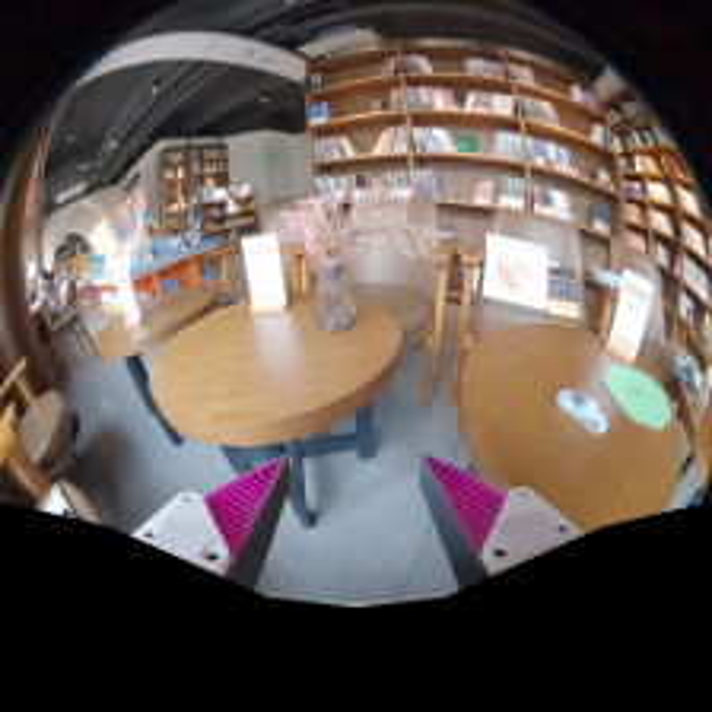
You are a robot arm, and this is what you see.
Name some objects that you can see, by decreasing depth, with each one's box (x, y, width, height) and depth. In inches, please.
wooden bookshelf: [197, 194, 64, 48], 162.6 in
wooden bookshelf: [156, 143, 73, 92], 145.3 in
green book: [458, 137, 19, 16], 61.6 in
wooden chair: [346, 200, 112, 207], 45.6 in
framed picture: [483, 232, 64, 80], 38.8 in
wooden chair: [448, 210, 140, 190], 35.9 in
dark book: [547, 267, 31, 51], 35.0 in
white sign stand: [242, 232, 44, 80], 26.9 in
glass vase: [312, 261, 44, 70], 23.1 in
pink dried flower bouquet: [277, 184, 162, 80], 19.5 in

